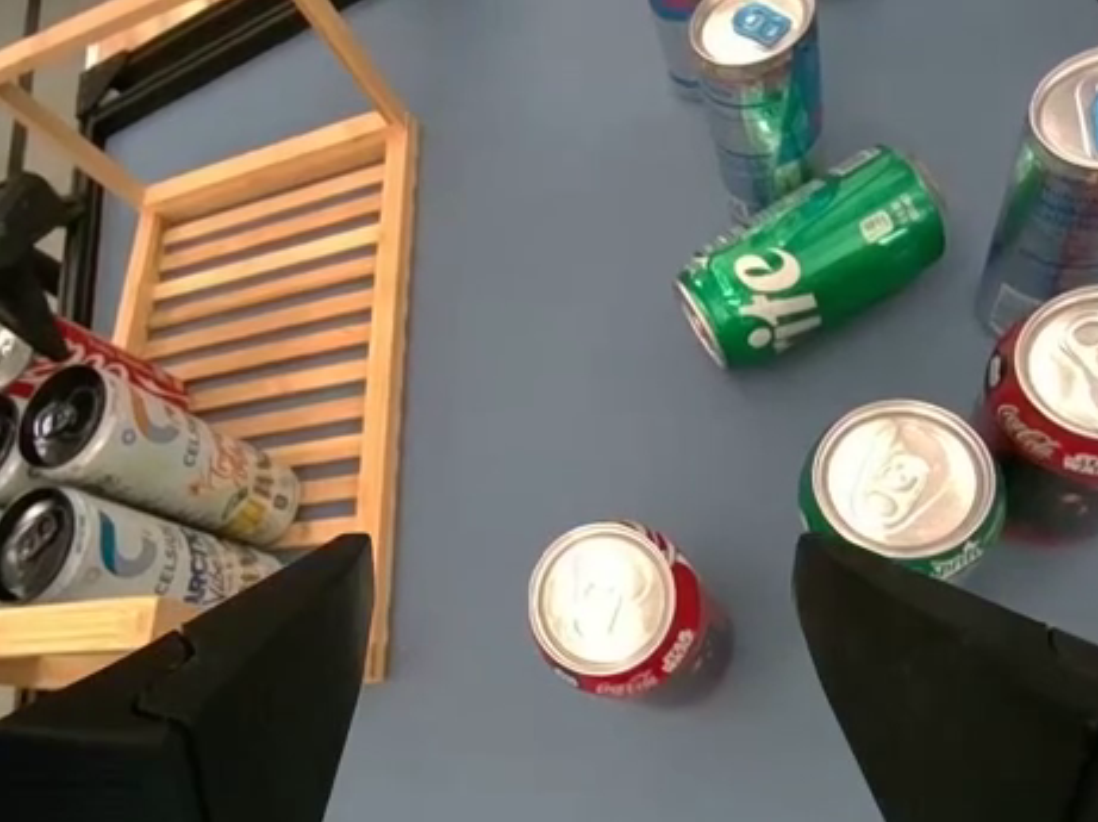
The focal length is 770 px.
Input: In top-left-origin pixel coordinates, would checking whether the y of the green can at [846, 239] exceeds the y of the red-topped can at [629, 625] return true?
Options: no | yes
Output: no
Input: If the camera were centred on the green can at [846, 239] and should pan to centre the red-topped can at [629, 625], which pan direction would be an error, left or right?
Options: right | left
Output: right
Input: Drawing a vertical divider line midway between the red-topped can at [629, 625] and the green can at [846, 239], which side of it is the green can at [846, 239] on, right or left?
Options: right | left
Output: right
